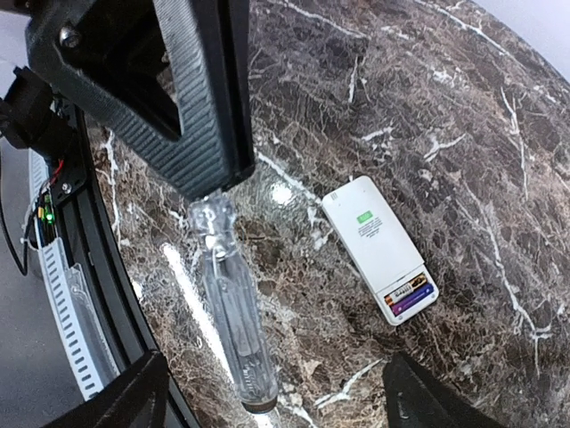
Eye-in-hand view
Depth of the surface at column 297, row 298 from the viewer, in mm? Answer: 274 mm
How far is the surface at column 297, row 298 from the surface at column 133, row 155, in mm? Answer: 268 mm
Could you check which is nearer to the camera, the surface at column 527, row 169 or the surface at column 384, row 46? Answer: the surface at column 527, row 169
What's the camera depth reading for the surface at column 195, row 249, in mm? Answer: 304 mm
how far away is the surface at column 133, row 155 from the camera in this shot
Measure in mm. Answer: 358 mm
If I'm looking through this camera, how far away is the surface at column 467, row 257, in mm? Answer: 261 mm
